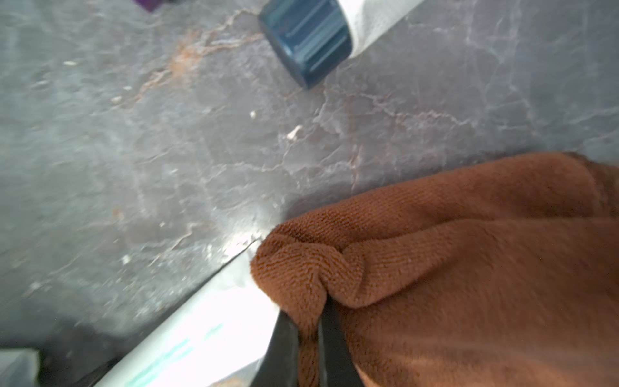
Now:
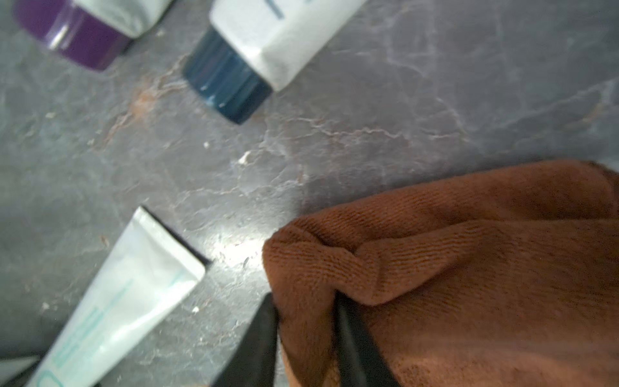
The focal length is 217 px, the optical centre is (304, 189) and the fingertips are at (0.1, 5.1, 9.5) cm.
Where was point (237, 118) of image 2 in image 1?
[311, 80]
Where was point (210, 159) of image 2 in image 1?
[255, 130]
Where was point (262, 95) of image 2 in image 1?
[341, 57]
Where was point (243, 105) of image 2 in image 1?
[322, 64]
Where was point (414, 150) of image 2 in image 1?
[479, 140]
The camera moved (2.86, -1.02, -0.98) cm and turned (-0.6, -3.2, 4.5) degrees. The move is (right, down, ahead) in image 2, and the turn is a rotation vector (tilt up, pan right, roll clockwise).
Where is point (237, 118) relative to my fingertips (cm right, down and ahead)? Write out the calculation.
In image 1: (311, 80)
Lens distortion: small
Corrected for the turn = (311, 80) rotated by (0.6, 3.2, -4.5) degrees = (314, 76)
Shift in x = 314 - 237 = 77 px
Pixels from centre = 314 - 304 = 10 px
Depth = (focal length × move right - pixels from centre × move ahead) / shift = (217 × 2.86 - 10 × (-0.98)) / 77 = (620.62 - (-9.8)) / 77 = 630.42 / 77 = 8.2 cm
Right of the camera ≈ -2.5 cm
Down from the camera ≈ -2.5 cm
From the fingertips = (right, down, depth) - fingertips = (-2.5, -2.5, 8.2) - (0.1, 5.1, 9.5) = (-2.6, -7.6, -1.3) cm
If I closed now, would that point be between the fingertips? no
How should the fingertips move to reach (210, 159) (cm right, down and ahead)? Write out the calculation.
In image 1: (255, 130)
Lens distortion: small
Corrected for the turn = (255, 130) rotated by (0.6, 3.2, -4.5) degrees = (263, 132)
Shift in x = 263 - 210 = 53 px
Pixels from centre = 263 - 304 = -41 px
Depth = (focal length × move right - pixels from centre × move ahead) / shift = (217 × 2.86 - (-41) × (-0.98)) / 53 = (620.62 - 40.18) / 53 = 580.44 / 53 = 11.0 cm
Right of the camera = (x - centre x) × depth / focal length = (210 - 304) × 11.0 / 217 = -4.8 cm
Down from the camera = (y - centre y) × depth / focal length = (159 - 189) × 11.0 / 217 = -1.5 cm
From the fingertips = (right, down, depth) - fingertips = (-4.8, -1.5, 11.0) - (0.1, 5.1, 9.5) = (-4.9, -6.6, 1.5) cm
If I closed now, would that point be between the fingertips? no
